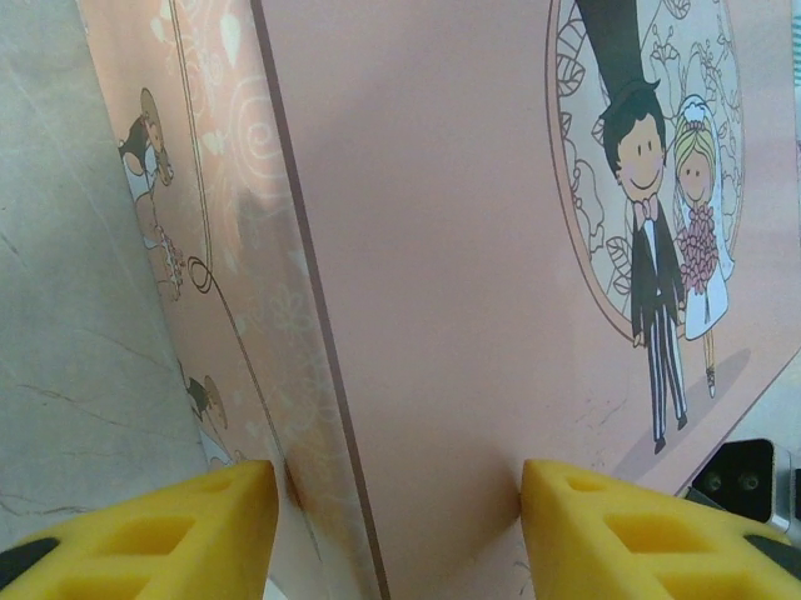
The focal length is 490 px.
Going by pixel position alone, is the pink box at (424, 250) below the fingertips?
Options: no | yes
no
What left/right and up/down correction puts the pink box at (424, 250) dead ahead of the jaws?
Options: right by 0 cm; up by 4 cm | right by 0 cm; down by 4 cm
right by 0 cm; up by 4 cm
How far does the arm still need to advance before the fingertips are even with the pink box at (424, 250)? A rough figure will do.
1 cm
